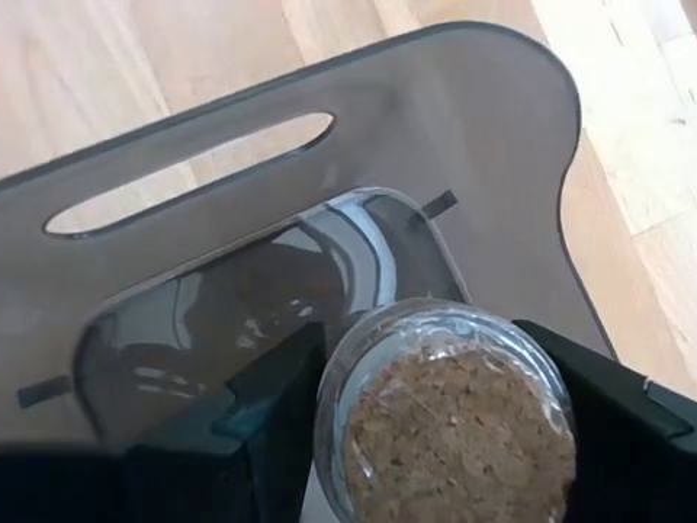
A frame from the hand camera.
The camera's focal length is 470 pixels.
Along the camera's viewing axis, the tiny round cork-lidded jar is 70mm out.
